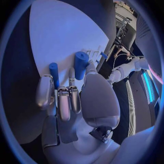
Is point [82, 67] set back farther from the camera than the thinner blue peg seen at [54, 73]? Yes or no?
yes
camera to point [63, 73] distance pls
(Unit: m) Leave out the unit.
0.107
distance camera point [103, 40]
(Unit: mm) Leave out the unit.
176
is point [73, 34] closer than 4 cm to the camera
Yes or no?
no
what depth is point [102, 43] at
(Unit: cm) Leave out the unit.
19.1
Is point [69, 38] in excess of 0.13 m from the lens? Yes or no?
no
